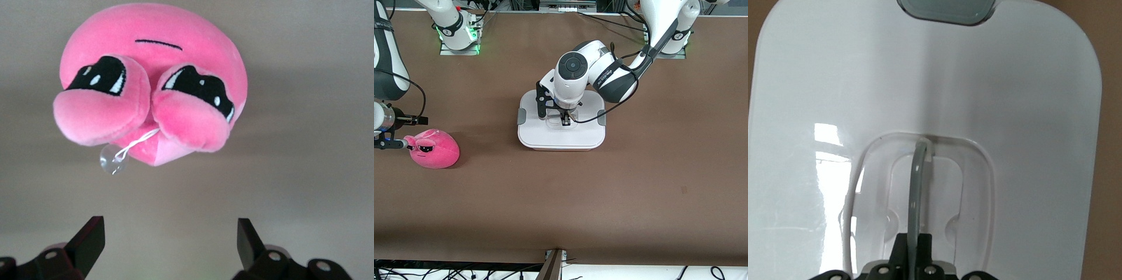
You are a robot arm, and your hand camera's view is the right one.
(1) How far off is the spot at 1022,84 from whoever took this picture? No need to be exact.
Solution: 228 mm
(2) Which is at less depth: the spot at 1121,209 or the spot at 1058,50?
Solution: the spot at 1058,50
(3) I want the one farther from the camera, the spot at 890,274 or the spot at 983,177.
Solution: the spot at 983,177
